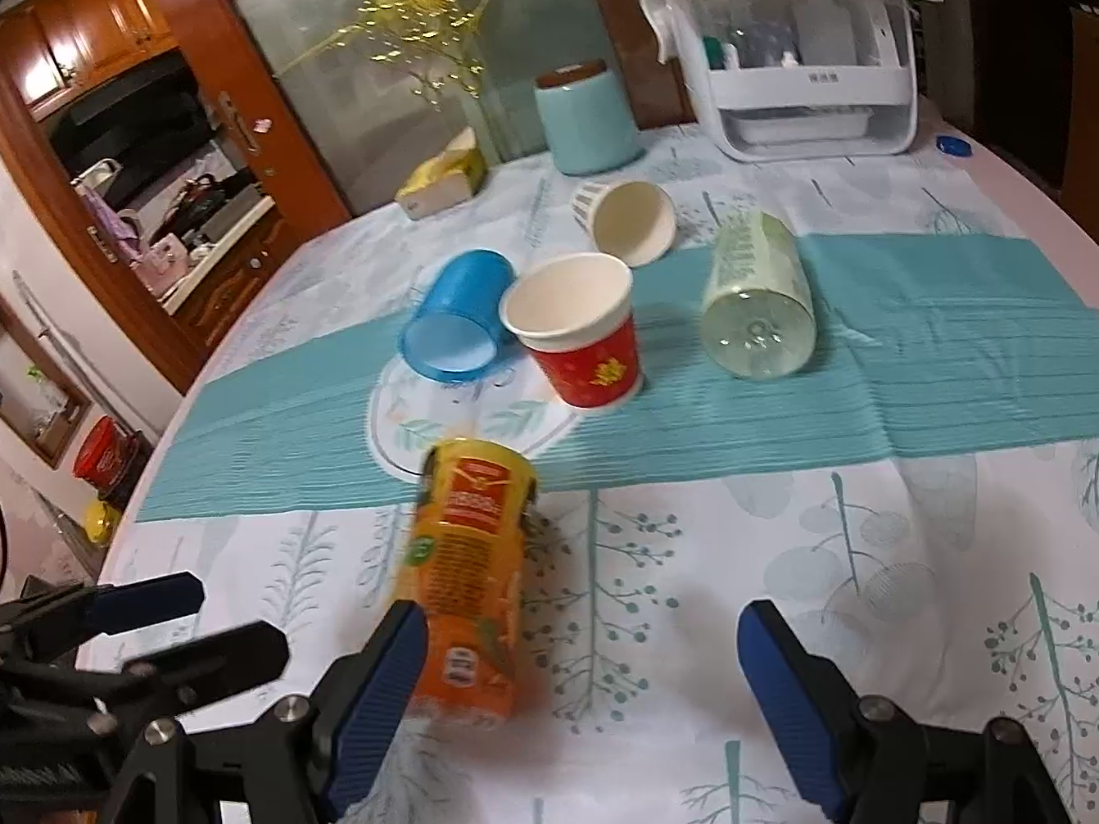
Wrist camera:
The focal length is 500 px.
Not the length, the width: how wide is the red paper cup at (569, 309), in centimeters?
5.9 cm

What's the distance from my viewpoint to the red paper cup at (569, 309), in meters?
0.253 m

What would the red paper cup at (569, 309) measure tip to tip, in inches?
3.4 in

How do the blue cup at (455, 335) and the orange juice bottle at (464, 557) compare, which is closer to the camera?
the orange juice bottle

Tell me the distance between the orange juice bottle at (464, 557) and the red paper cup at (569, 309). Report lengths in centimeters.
13.8 cm

